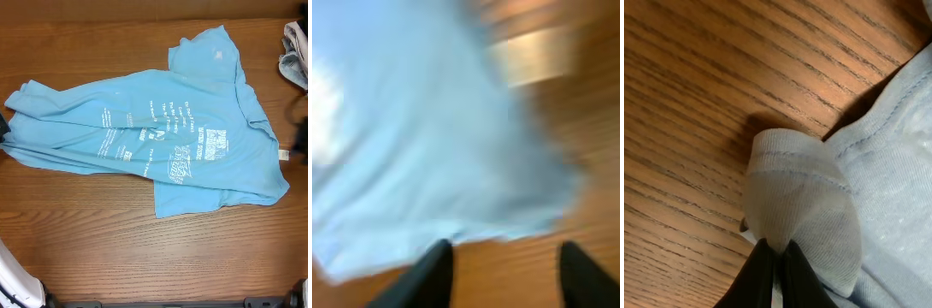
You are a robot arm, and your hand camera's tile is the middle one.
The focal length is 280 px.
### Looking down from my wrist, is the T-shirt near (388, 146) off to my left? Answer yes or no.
Yes.

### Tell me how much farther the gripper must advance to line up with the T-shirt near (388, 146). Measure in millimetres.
Approx. 123 millimetres.

